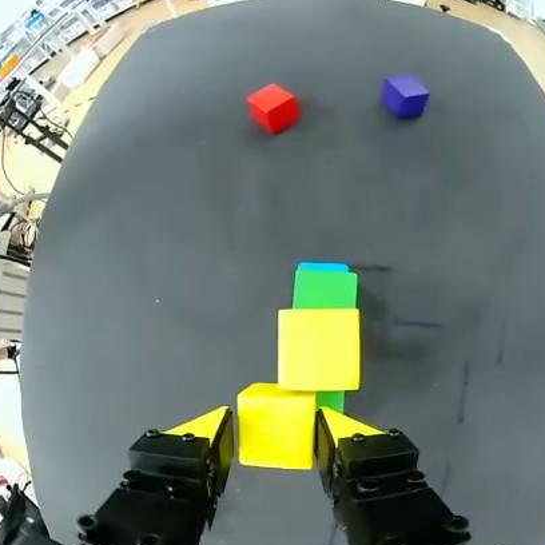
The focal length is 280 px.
Please work out how wide the yellow cube at <318, 338> is. Give it in meters. Leave out the unit.
0.030
whats closer to the camera the yellow cube at <318, 338> or the red cube at <273, 107>
yellow cube
